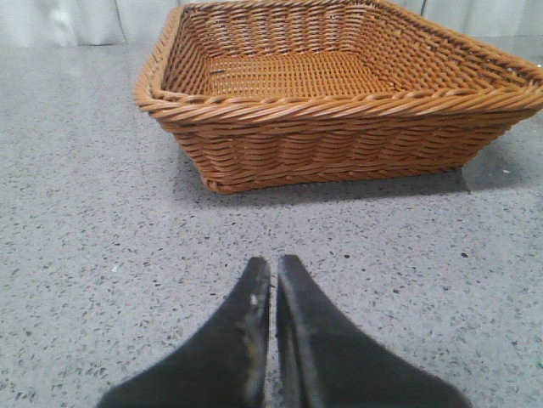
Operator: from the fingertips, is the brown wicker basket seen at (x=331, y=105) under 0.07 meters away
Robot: No
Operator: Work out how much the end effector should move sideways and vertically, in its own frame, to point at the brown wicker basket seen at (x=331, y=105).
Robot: Right 0.031 meters; up 0.037 meters
